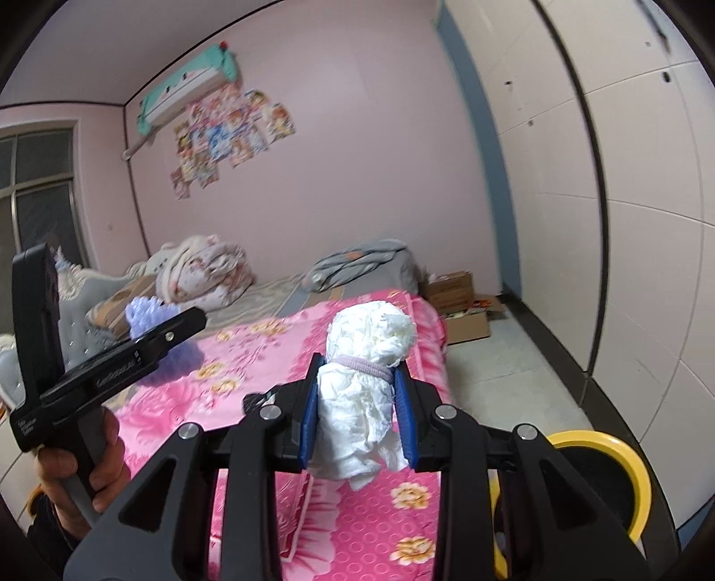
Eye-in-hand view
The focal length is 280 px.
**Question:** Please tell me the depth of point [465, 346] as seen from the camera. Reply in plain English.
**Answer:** I'd say 5.0 ft.

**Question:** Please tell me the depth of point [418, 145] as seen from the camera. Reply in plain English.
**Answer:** I'd say 5.2 ft.

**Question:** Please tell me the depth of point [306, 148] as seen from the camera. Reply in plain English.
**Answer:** I'd say 5.5 ft.

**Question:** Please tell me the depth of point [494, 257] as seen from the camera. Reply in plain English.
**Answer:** I'd say 5.8 ft.

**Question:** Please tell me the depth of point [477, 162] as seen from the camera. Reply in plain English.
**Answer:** I'd say 5.1 ft.

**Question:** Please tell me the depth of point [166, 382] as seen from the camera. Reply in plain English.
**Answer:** I'd say 0.5 ft.

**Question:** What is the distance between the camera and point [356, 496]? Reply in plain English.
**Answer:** 0.9 ft from the camera.

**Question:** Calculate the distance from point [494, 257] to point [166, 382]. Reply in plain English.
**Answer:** 6.4 ft

